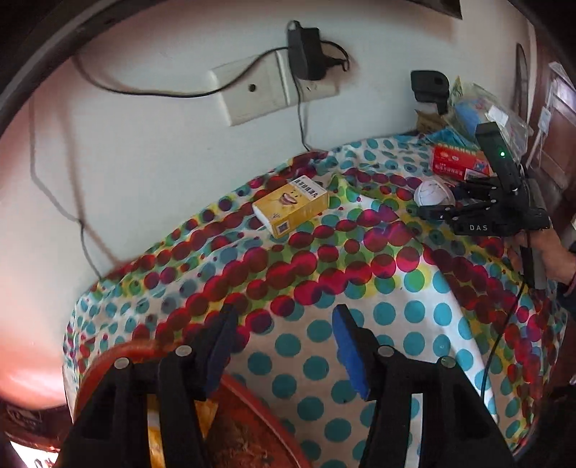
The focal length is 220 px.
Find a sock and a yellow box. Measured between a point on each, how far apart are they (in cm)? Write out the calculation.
Sock: at (434, 193), depth ≈ 22.7 cm
Yellow box: at (291, 206), depth ≈ 26.9 cm
Gap in the image plane ≈ 18.2 cm
Depth gap = 26.9 - 22.7 = 4.2 cm
Total distance = √(gap in the image plane² + depth gap²) = √(18.2² + 4.2²) = 18.7 cm
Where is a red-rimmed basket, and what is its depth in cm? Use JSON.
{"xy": [252, 403], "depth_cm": 14.0}
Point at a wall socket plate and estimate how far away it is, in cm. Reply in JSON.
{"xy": [266, 90], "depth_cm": 23.1}
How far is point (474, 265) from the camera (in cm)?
20.3
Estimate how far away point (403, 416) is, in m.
0.043
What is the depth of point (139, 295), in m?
0.266
